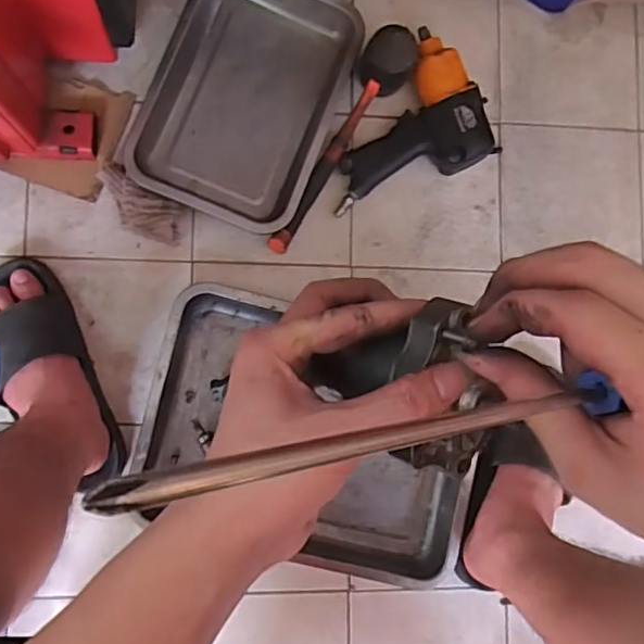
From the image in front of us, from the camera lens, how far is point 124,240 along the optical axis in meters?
0.762

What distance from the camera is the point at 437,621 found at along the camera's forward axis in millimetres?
784

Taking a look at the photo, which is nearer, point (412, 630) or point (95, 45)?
point (95, 45)

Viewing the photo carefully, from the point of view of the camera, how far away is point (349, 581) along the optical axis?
76.5 centimetres

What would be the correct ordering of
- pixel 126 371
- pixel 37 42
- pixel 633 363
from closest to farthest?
pixel 633 363 < pixel 37 42 < pixel 126 371

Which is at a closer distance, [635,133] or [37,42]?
[37,42]

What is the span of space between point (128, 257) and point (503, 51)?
1.896 feet

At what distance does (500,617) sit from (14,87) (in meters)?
0.842

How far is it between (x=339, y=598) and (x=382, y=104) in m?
0.627

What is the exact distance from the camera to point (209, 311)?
2.503 feet

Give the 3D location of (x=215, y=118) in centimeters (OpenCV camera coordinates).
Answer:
(-13.6, -25.9, 78.1)

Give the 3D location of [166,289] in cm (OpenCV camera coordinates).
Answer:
(-19.3, -4.1, 76.0)

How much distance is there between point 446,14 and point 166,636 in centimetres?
84.5

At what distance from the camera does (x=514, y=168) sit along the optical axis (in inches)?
32.91

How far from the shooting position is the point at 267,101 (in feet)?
2.617

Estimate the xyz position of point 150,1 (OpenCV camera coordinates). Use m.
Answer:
(-0.220, -0.411, 0.782)

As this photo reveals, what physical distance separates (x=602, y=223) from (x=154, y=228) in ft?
1.945

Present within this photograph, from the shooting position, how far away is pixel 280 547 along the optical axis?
0.261 metres

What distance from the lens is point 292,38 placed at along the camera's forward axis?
80.2cm

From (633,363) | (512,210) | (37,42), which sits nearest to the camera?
(633,363)

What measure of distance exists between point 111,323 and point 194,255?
0.434ft

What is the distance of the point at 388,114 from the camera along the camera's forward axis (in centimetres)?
79.9
